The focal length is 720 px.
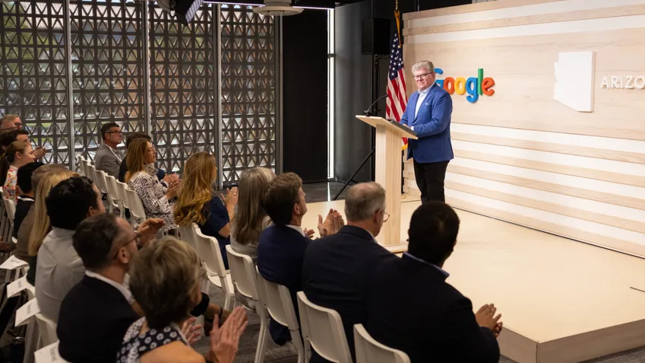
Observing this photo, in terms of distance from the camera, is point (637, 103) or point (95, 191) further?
point (637, 103)

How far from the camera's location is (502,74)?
8204mm

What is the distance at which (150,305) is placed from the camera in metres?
2.29

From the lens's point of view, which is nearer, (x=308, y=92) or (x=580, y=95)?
(x=580, y=95)

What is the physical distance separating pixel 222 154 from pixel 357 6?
3.28 meters

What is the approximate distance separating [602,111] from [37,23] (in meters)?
7.85

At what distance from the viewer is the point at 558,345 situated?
14.5 feet

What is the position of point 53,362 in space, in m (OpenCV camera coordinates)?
(-1.03, 0.69, 2.78)

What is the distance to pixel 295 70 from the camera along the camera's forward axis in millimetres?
12206

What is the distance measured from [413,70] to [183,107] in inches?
218

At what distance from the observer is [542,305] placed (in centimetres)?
518

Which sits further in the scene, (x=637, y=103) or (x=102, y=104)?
(x=102, y=104)

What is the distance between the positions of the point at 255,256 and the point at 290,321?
855 mm

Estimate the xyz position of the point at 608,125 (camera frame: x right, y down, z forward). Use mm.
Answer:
(2777, -538, 6840)

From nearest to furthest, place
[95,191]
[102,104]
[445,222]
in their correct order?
[445,222] < [95,191] < [102,104]

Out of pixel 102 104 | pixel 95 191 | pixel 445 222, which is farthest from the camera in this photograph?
pixel 102 104

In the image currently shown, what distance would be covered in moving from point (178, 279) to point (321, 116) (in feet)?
34.0

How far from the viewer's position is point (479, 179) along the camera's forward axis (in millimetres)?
8778

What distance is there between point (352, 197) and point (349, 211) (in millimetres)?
78

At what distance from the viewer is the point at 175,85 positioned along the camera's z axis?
11431 mm

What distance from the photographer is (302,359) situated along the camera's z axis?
144 inches

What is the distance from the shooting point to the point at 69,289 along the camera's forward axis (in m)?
3.30

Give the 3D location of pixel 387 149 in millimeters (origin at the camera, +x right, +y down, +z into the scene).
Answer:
(589, -291, 6509)
